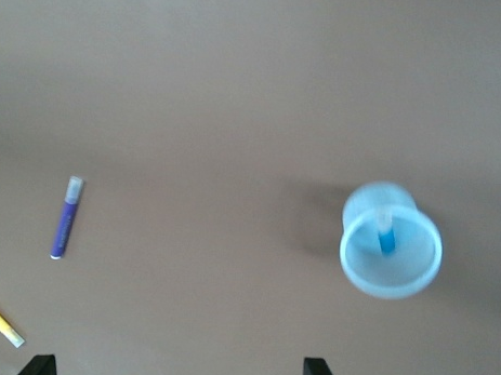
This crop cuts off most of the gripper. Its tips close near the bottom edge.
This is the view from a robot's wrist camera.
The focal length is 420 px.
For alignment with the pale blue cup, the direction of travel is right.
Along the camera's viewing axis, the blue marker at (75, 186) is 56.1 centimeters out.
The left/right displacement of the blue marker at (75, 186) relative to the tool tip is 16.8 centimeters left.
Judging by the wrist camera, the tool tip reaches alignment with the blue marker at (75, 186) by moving up.
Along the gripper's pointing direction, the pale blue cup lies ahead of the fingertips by 30.8 centimeters.
